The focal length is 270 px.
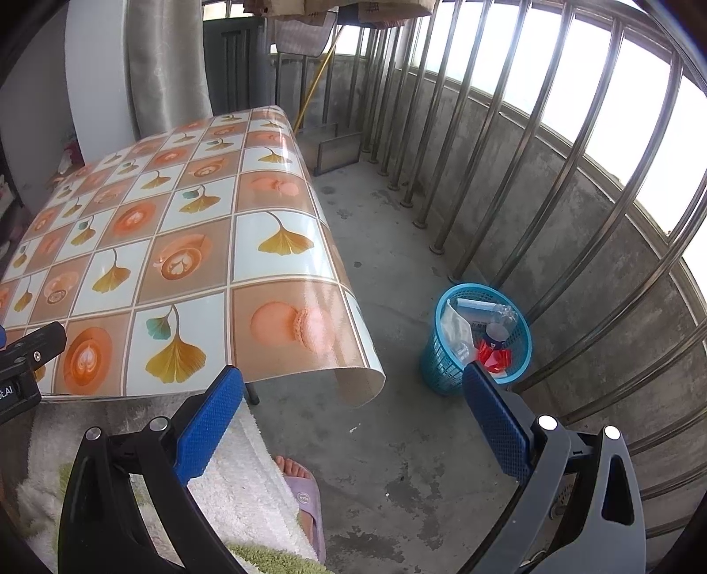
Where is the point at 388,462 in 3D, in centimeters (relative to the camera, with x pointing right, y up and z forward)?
(9.0, -40.4, 55.3)

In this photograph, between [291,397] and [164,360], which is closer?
[164,360]

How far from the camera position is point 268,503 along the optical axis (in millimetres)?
222

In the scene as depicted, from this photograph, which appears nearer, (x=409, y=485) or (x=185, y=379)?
(x=185, y=379)

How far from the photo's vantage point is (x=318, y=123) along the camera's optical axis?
1.48m

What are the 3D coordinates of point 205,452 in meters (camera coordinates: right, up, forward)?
(-0.049, -0.054, 0.070)

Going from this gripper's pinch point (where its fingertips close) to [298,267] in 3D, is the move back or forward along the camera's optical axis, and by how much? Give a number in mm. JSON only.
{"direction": "forward", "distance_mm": 102}

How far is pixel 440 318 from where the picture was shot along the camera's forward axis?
1.956 feet

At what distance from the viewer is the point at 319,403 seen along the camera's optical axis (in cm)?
62.8

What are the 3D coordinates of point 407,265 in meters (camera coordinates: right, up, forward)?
(0.199, 0.093, 0.949)

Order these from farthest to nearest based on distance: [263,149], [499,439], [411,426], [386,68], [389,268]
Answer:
1. [386,68]
2. [389,268]
3. [411,426]
4. [263,149]
5. [499,439]

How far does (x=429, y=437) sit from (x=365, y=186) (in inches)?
43.25

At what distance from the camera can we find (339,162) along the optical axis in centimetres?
133.0

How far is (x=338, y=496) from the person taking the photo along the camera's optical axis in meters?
0.49

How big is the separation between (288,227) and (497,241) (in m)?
0.83

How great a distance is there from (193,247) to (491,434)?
0.911 ft

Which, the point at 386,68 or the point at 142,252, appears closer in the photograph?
the point at 142,252

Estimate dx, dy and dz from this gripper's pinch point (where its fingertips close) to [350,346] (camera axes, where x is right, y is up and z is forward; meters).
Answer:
(-0.001, -0.004, 0.070)

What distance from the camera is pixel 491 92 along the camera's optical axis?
0.65 metres

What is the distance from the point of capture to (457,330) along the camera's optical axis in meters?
0.57

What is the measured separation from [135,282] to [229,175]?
0.20 m

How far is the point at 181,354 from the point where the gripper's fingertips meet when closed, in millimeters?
134

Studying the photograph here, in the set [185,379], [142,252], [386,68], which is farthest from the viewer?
[386,68]

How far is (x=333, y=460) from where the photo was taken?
544mm

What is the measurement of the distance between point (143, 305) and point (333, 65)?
1666mm

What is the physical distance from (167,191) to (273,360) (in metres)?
0.31

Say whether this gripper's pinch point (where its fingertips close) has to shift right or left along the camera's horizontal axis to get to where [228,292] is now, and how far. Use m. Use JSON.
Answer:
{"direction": "left", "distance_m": 0.101}
